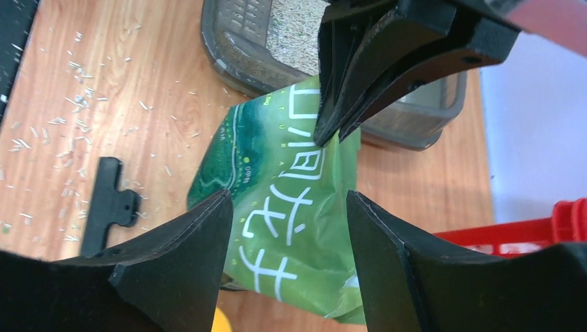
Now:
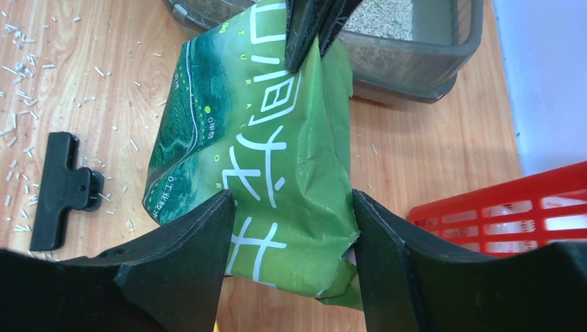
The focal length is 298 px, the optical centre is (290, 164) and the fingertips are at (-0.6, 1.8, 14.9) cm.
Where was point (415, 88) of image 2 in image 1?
[407, 138]
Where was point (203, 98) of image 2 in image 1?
[244, 151]
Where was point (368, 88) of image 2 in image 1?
[368, 135]
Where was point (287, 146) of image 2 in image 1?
[313, 203]
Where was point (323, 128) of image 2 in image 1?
[339, 194]
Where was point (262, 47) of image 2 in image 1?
[297, 122]
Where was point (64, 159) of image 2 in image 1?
[112, 181]
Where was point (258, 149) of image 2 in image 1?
[288, 201]
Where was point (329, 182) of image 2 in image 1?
[337, 231]
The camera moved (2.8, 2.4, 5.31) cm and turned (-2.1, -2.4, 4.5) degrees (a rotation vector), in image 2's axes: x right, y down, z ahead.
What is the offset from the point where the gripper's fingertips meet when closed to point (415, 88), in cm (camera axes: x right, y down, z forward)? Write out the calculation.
Match in image 1: (407, 138)
Lens distortion: small
Without the rotation = (407, 138) rotated by (2.1, 2.4, -4.5) degrees = (419, 117)
Shift in y = 117 - 88 = 29 px
Pixels from centre = 117 - 164 = -47 px
Depth = (focal length · move down - pixels from centre · move ahead) / shift = (298 · 2.4 - (-47) · 5.31) / 29 = (715.2 - (-249.57)) / 29 = 964.77 / 29 = 33.3 cm
Right of the camera ≈ 14.1 cm
Down from the camera ≈ -8.6 cm
From the fingertips = (right, down, depth) - fingertips = (14.1, -8.6, 33.3) - (-0.6, 1.8, 14.9) = (14.7, -10.4, 18.4) cm
Between the fingers? no
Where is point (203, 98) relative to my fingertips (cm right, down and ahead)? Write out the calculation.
Match in image 1: (244, 151)
Lens distortion: small
Without the rotation = (244, 151) rotated by (2.1, 2.4, -4.5) degrees = (255, 143)
Shift in x = 255 - 203 = 52 px
Pixels from centre = 255 - 290 = -35 px
Depth = (focal length · move right - pixels from centre · move ahead) / shift = (298 · 2.8 - (-35) · 5.31) / 52 = (834.4 - (-185.85)) / 52 = 1020.25 / 52 = 19.6 cm
Right of the camera = (x - centre x) · depth / focal length = (203 - 290) · 19.6 / 298 = -5.7 cm
Down from the camera = (y - centre y) · depth / focal length = (98 - 164) · 19.6 / 298 = -4.3 cm
From the fingertips = (right, down, depth) - fingertips = (-5.7, -4.3, 19.6) - (-0.6, 1.8, 14.9) = (-5.1, -6.1, 4.7) cm
Between the fingers? no
